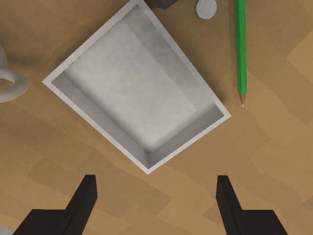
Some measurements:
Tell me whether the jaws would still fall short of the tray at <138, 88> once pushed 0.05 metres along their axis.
Yep.
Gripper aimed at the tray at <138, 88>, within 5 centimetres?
Yep.
